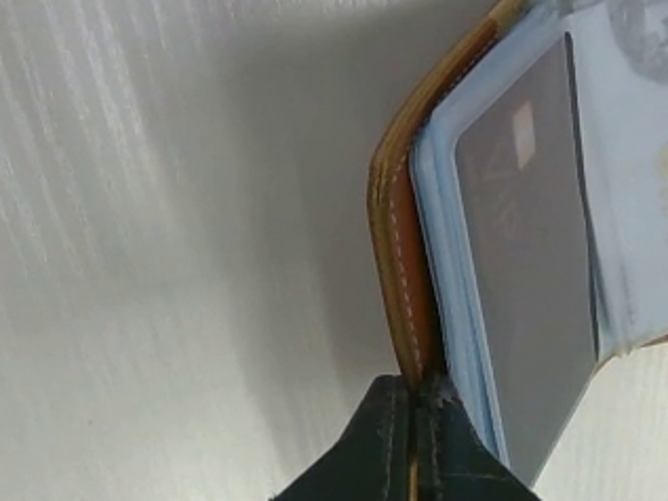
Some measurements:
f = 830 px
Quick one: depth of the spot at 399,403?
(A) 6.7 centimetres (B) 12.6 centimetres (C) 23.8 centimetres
B
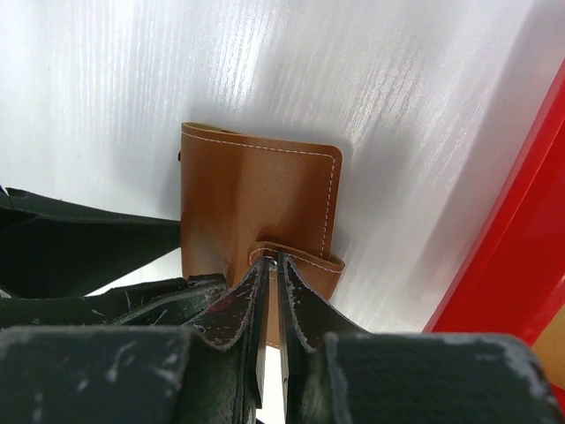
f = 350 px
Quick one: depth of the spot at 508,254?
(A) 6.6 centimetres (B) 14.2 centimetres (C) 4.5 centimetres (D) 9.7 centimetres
D
